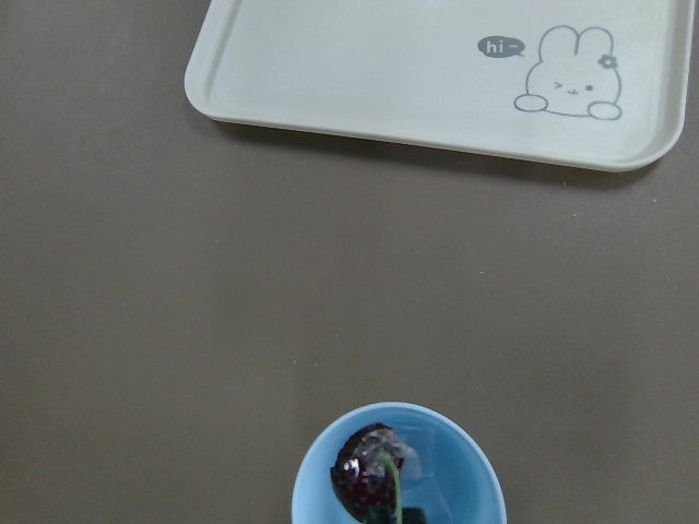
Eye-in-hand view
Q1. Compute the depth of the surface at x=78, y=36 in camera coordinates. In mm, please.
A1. 391 millimeters

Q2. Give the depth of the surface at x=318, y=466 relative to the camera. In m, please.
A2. 0.199 meters

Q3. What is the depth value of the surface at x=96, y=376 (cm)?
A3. 31.1 centimeters

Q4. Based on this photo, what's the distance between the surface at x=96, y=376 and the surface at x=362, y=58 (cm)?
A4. 26.4 centimeters

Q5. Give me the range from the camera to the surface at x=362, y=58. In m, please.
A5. 0.335 meters

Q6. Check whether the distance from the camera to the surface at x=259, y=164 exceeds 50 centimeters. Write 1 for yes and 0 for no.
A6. 0

